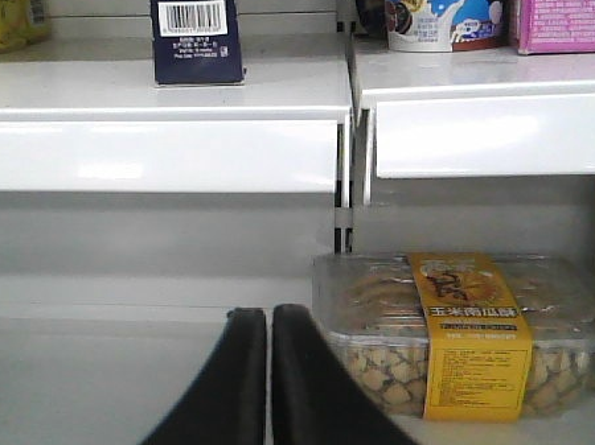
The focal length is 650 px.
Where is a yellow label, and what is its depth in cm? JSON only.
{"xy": [479, 332], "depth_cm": 47.8}
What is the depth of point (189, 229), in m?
0.650
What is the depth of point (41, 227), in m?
0.670
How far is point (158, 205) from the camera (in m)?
0.646
